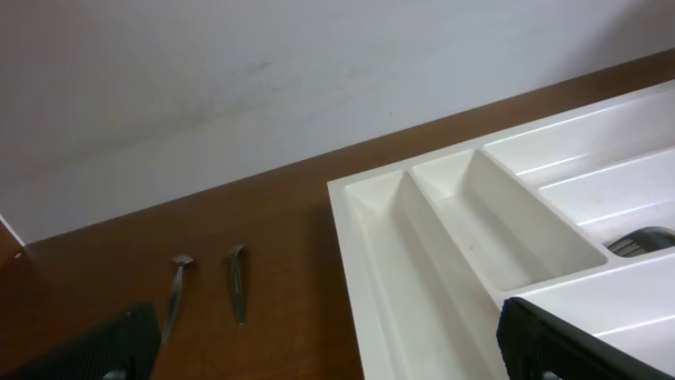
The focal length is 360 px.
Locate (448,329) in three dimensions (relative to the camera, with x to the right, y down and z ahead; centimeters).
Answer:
(8.9, 11.2, 29.0)

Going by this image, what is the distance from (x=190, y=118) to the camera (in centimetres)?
59.0

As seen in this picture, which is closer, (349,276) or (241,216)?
(349,276)

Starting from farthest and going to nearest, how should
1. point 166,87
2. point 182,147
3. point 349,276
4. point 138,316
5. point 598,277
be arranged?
1. point 182,147
2. point 166,87
3. point 349,276
4. point 598,277
5. point 138,316

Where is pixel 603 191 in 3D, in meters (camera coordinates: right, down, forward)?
(0.239, 0.002, 0.326)

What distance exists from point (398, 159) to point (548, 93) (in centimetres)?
28.3

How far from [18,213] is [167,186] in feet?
0.896

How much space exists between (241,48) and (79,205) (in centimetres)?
40.9

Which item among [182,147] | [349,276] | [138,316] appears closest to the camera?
[138,316]

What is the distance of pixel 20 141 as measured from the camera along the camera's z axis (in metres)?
0.577

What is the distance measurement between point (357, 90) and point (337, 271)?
33.4 cm

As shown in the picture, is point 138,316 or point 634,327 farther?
point 634,327

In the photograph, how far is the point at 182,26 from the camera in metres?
0.529

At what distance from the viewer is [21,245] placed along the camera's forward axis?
65.4cm

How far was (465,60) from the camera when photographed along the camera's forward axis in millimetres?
594

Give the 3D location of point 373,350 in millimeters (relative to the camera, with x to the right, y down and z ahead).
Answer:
(23, 102, 229)

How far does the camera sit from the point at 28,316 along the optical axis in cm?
45.5

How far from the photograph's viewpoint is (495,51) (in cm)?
59.3

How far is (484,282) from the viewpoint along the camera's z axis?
0.254m

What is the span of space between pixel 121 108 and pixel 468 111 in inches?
22.63

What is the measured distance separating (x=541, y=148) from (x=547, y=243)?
156 millimetres

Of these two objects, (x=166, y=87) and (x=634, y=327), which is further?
(x=166, y=87)

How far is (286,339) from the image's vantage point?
12.66 inches
